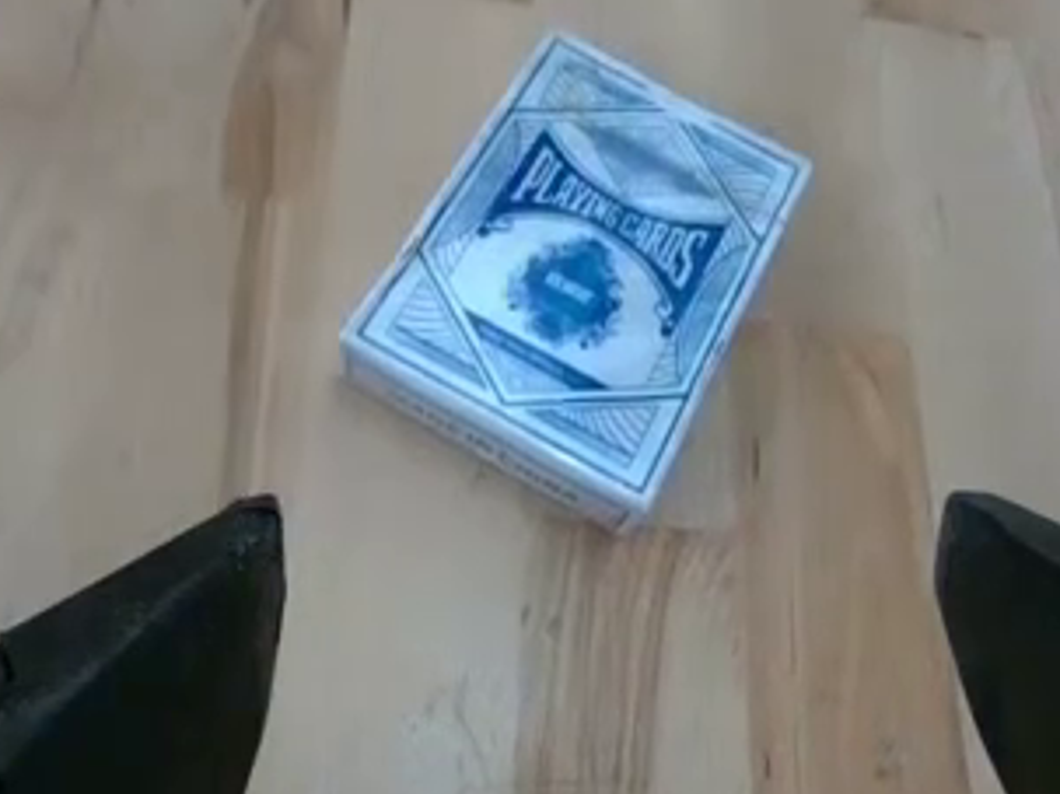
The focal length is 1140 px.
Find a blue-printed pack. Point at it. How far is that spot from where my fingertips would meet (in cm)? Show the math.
Where the fingertips would meet: pixel (623, 541), depth ≈ 11.0 cm
Blue-printed pack: pixel (543, 320), depth ≈ 21.9 cm
Ahead = object depth - fingertip depth = 21.9 - 11.0 = 10.9 cm
Right of the fingertips ≈ -0.5 cm
Down from the fingertips ≈ -2.3 cm
Total distance = √(ahead² + right² + down²) = √(10.9² + (-0.5)² + (-2.3)²) = 11.2 cm
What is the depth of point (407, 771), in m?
0.197
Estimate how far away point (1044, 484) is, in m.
0.244
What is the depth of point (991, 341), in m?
0.258
